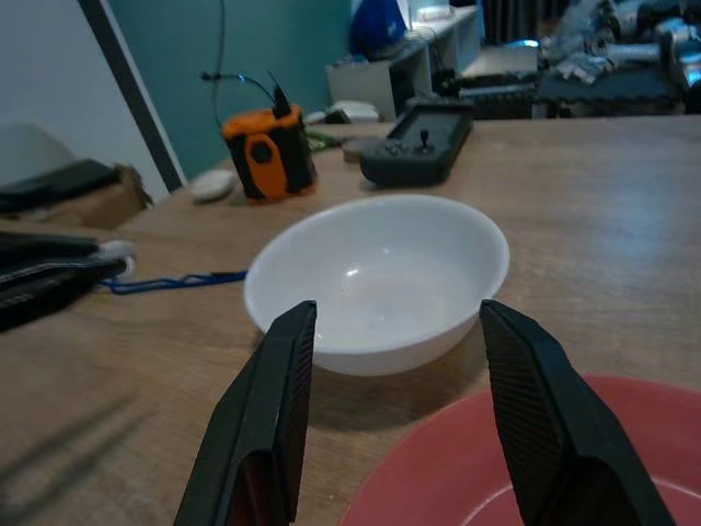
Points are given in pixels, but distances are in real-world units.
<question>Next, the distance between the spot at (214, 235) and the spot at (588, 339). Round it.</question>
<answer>0.35m.</answer>
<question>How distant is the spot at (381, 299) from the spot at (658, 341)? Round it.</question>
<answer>0.15m.</answer>
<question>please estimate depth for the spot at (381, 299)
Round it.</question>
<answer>0.29m.</answer>
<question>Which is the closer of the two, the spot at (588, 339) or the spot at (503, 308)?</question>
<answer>The spot at (503, 308).</answer>
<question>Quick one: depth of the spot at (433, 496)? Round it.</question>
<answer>0.16m.</answer>
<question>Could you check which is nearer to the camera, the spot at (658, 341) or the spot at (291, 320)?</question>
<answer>The spot at (291, 320).</answer>
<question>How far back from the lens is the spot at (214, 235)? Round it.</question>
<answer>0.46m.</answer>
